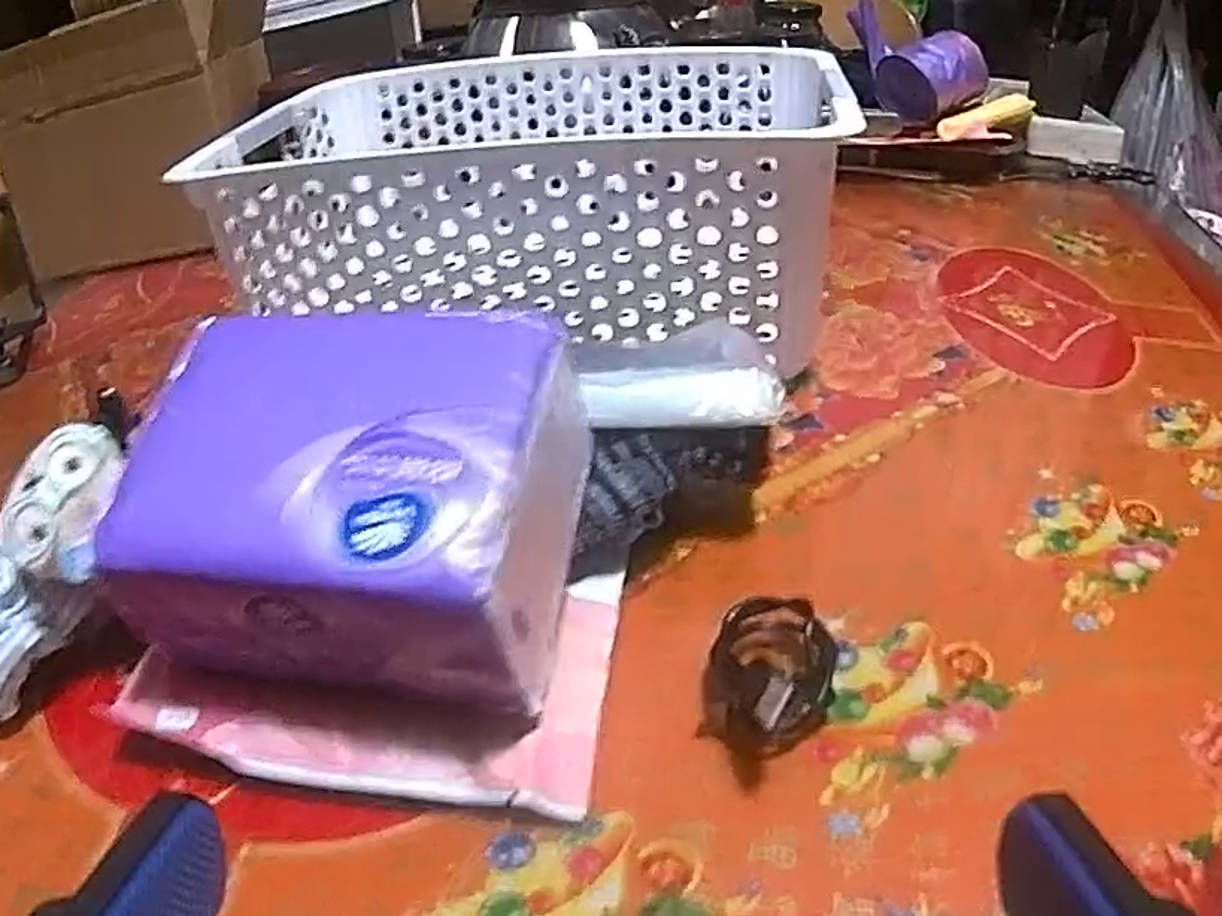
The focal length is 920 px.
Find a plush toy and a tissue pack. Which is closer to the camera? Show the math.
Plush toy: at (27, 551), depth ≈ 25.2 cm
Tissue pack: at (363, 521), depth ≈ 21.0 cm
Compare the depths: 21.0 < 25.2
Closer: tissue pack
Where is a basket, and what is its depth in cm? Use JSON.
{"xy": [534, 200], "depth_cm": 34.4}
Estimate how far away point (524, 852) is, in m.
0.236
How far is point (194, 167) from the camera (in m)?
0.368
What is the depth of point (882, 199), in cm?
59.7
